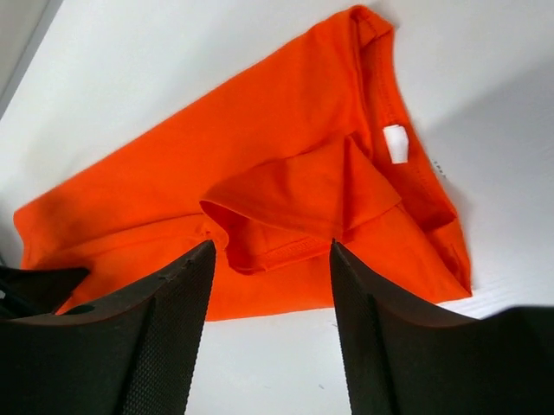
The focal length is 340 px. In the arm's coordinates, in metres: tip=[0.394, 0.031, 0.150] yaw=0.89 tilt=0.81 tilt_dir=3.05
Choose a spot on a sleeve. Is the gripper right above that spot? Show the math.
Sleeve: at (303, 194)
Going straight down, the gripper lands at: (356, 201)
Error right in the image ≈ -0.040 m
Error up in the image ≈ 0.001 m
Image right, in the arm's axes = (cos(yaw), sin(yaw)) = (cos(0.89), sin(0.89)) = (0.629, 0.777)
Image up, in the arm's axes = (-sin(yaw), cos(yaw)) = (-0.777, 0.629)
Move = error right × image right + error up × image up = -0.040 × (0.629, 0.777) + 0.001 × (-0.777, 0.629) = (-0.026, -0.030) m
New position = tip + move = (0.394, 0.031) + (-0.026, -0.030) = (0.368, 0.001) m
Distance to move = √((-0.026)² + (-0.030)²) = 0.040 m
Lined up (within 0.02 m)? 0.040 ≥ 0.02, so no
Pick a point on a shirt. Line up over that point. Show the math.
Shirt: at (173, 199)
Going straight down, the gripper lands at: (356, 201)
Error right in the image ≈ -0.200 m
Error up in the image ≈ -0.022 m
Image right, in the arm's axes = (cos(yaw), sin(yaw)) = (cos(0.89), sin(0.89)) = (0.629, 0.777)
Image up, in the arm's axes = (-sin(yaw), cos(yaw)) = (-0.777, 0.629)
Move = error right × image right + error up × image up = -0.200 × (0.629, 0.777) + (-0.022) × (-0.777, 0.629) = (-0.109, -0.169) m
New position = tip + move = (0.394, 0.031) + (-0.109, -0.169) = (0.285, -0.138) m
Distance to move = √((-0.109)² + (-0.169)²) = 0.201 m
Lined up before moving (within 0.02 m)? 0.201 ≥ 0.02, so no
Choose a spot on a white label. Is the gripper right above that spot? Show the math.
White label: at (395, 143)
Going straight down, the gripper lands at: (356, 201)
Error right in the image ≈ 0.021 m
Error up in the image ≈ 0.040 m
Image right, in the arm's axes = (cos(yaw), sin(yaw)) = (cos(0.89), sin(0.89)) = (0.629, 0.777)
Image up, in the arm's axes = (-sin(yaw), cos(yaw)) = (-0.777, 0.629)
Move = error right × image right + error up × image up = 0.021 × (0.629, 0.777) + 0.040 × (-0.777, 0.629) = (-0.018, 0.041) m
New position = tip + move = (0.394, 0.031) + (-0.018, 0.041) = (0.376, 0.072) m
Distance to move = √((-0.018)² + 0.041²) = 0.045 m
Lined up (within 0.02 m)? 0.045 ≥ 0.02, so no
